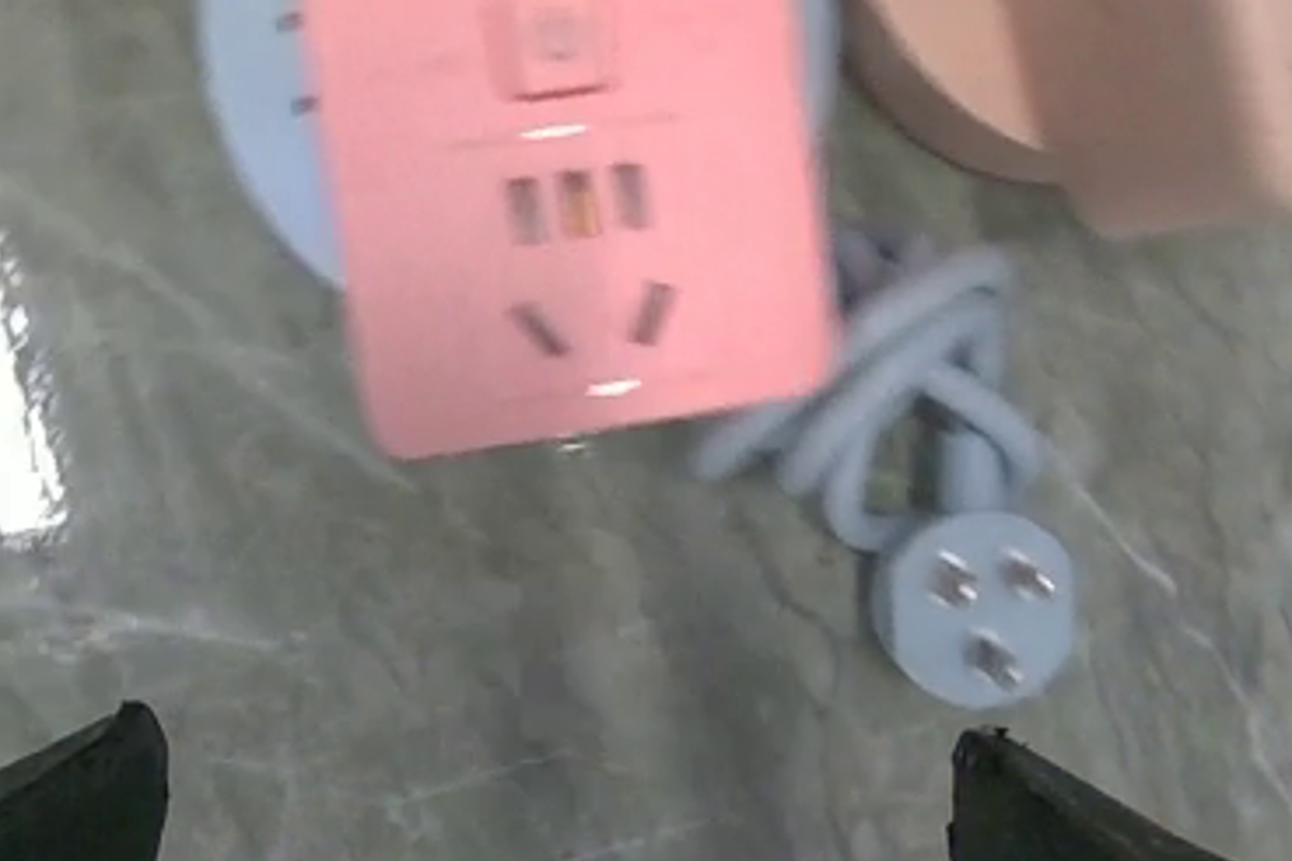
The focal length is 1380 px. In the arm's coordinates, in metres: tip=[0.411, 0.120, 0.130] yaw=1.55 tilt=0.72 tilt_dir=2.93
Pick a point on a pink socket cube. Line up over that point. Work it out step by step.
Pink socket cube: at (561, 110)
Spot straight below the gripper: (479, 575)
Offset right in the image ≈ 0.003 m
Offset up in the image ≈ 0.071 m
Image right, in the arm's axes = (cos(yaw), sin(yaw)) = (cos(1.55), sin(1.55)) = (0.021, 1.000)
Image up, in the arm's axes = (-sin(yaw), cos(yaw)) = (-1.000, 0.021)
Move = offset right · image right + offset up · image up = 0.003 · (0.021, 1.000) + 0.071 · (-1.000, 0.021) = (-0.071, 0.004) m
New position = tip + move = (0.411, 0.120) + (-0.071, 0.004) = (0.340, 0.124) m
Length of the move = √((-0.071)² + 0.004²) = 0.071 m
Lined up already (within 0.02 m)? 0.071 ≥ 0.02, so no
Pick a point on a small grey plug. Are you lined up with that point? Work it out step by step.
Small grey plug: at (975, 610)
Spot straight below the gripper: (479, 575)
Offset right in the image ≈ 0.087 m
Offset up in the image ≈ -0.002 m
Image right, in the arm's axes = (cos(yaw), sin(yaw)) = (cos(1.55), sin(1.55)) = (0.021, 1.000)
Image up, in the arm's axes = (-sin(yaw), cos(yaw)) = (-1.000, 0.021)
Move = offset right · image right + offset up · image up = 0.087 · (0.021, 1.000) + (-0.002) · (-1.000, 0.021) = (0.004, 0.087) m
New position = tip + move = (0.411, 0.120) + (0.004, 0.087) = (0.415, 0.207) m
Length of the move = √(0.004² + 0.087²) = 0.087 m
Lined up (within 0.02 m)? 0.087 ≥ 0.02, so no
